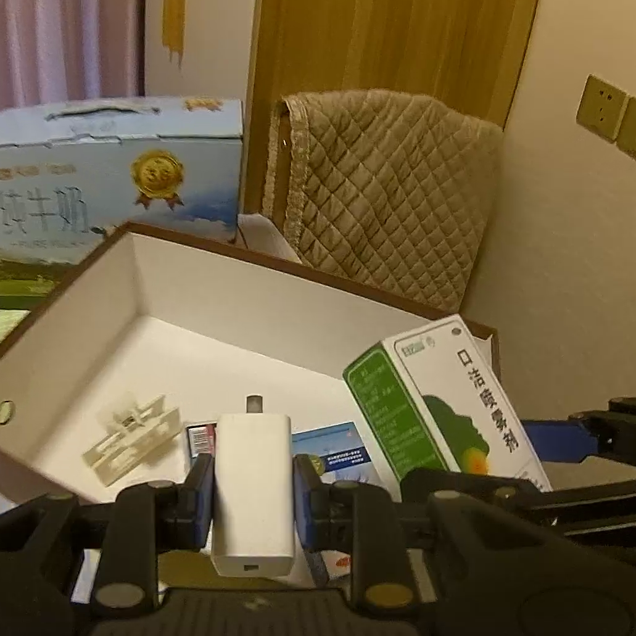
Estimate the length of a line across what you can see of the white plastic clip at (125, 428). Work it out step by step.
Actual size ~ 4.1 cm
Opposite edges: (113, 412), (146, 454)
Size in the image = sqrt((146 - 113)**2 + (454 - 412)**2) = 53 px
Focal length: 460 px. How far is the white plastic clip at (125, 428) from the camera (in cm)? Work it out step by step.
Depth = focal length * actual size / size in the image = 460 * 4.1 / 53 = 35.6 cm
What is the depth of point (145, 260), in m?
0.42
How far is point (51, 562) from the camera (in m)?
0.07
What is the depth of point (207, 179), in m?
0.37
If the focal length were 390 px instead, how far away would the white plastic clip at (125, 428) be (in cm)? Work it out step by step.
Depth = focal length * actual size / size in the image = 390 * 4.1 / 53 = 30.2 cm
